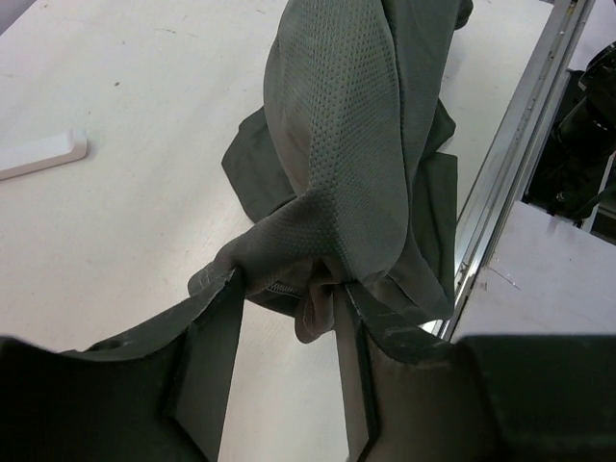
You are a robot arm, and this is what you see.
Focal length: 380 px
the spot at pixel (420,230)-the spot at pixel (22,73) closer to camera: the spot at pixel (420,230)
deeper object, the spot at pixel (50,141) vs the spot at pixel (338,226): the spot at pixel (50,141)
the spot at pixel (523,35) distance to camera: 50.9 centimeters
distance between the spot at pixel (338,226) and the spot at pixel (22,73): 61.6 centimeters
